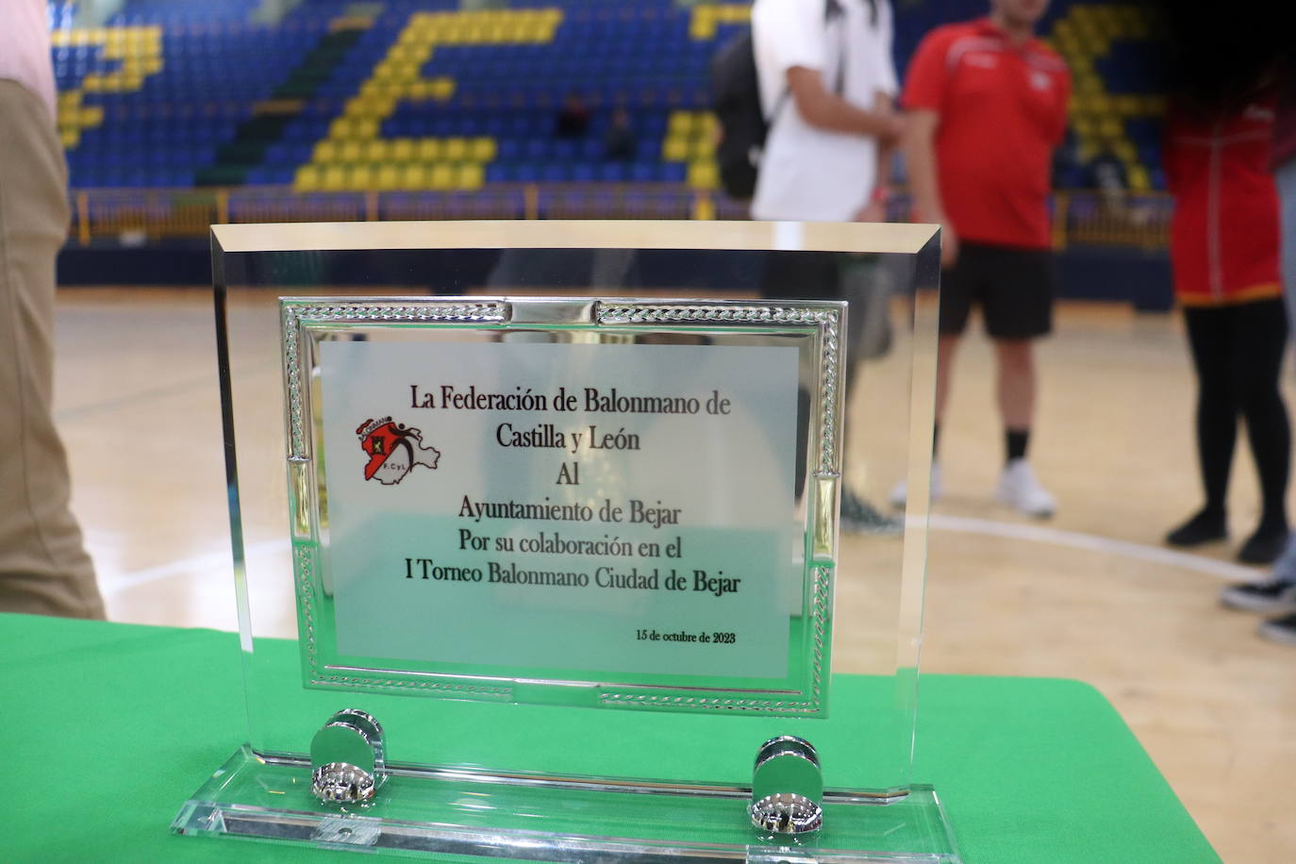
Q1. In this picture, how far from the camera is the red polo shirt? Reply in plain English.
A1. Looking through the camera, the red polo shirt is about 3.99m away.

Q2. What is the depth value of the black leggings? Reply in plain English.
A2. The depth of the black leggings is 3.61m.

Q3. Camera distance of the black backpack at pixel (739, 115)? Reply in plain English.
A3. The distance between the lens and the black backpack at pixel (739, 115) is 3.54m.

Q4. camera-to-spot at (33, 415) minus camera-to-spot at (724, 434)? Reply in plain English.
A4. The depth gap between the spot at (724, 434) and the farther spot at (33, 415) is 0.47m.

Q5. In this picture, how far from the camera is the spot at (741, 158)? Reply in plain English.
A5. The range from the camera to the spot at (741, 158) is 3.53m.

Q6. Please tell me the depth of the spot at (456, 516) as seen from the camera. Reply in plain English.
A6. The spot at (456, 516) has a depth from the camera of 1.68m.

